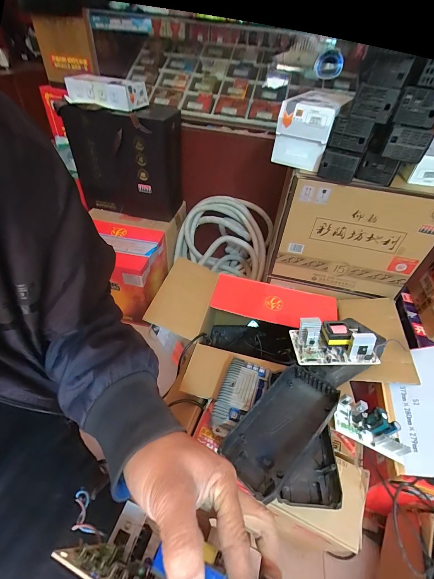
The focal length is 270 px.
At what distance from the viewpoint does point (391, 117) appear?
21.14 inches

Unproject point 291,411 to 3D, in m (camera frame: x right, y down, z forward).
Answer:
(0.137, 0.222, 0.490)

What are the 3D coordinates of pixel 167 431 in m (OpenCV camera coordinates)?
(-0.043, 0.121, 0.229)

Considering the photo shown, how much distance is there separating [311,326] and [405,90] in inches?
18.70

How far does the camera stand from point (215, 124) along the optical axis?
0.932 meters

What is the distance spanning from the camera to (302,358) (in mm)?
567

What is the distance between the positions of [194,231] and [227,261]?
231 mm

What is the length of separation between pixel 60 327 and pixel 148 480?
6.39 inches

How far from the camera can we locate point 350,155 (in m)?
0.567

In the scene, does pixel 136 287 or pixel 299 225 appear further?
pixel 136 287

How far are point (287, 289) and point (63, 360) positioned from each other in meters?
0.689

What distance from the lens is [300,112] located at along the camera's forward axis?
0.557 meters

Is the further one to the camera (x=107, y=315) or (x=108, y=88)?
(x=108, y=88)

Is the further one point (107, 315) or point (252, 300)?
point (252, 300)

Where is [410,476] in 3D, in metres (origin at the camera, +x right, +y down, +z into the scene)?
(0.351, 0.339, 0.486)

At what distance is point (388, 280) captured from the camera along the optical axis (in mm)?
755

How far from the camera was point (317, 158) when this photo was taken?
0.603 metres

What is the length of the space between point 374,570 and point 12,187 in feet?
3.112

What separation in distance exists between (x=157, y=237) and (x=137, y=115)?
0.387m

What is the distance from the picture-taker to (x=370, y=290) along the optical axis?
2.600 feet

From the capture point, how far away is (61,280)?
0.241 meters

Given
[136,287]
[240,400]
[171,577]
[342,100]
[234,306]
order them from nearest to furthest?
[171,577] → [240,400] → [342,100] → [234,306] → [136,287]

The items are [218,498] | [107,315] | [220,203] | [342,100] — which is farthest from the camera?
[220,203]
